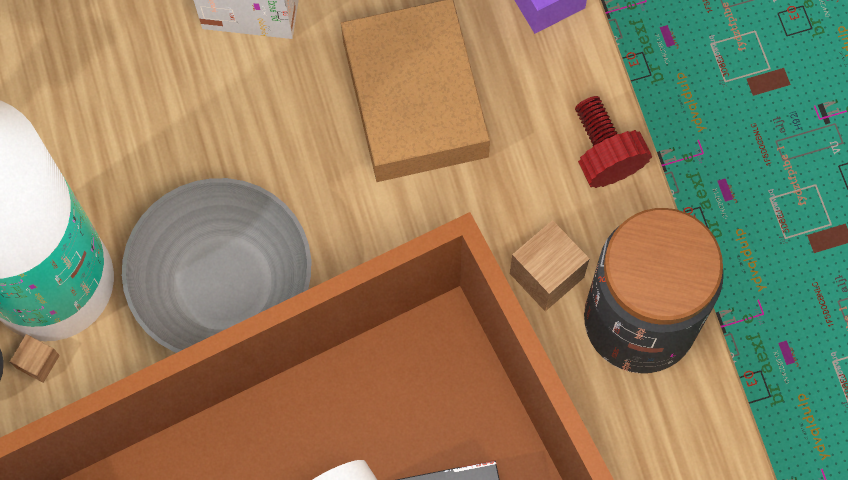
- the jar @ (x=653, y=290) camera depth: 1.10 m
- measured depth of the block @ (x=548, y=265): 1.20 m
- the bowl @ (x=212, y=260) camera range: 1.25 m
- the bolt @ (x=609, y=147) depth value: 1.23 m
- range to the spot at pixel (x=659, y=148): 2.00 m
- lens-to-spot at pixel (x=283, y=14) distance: 1.26 m
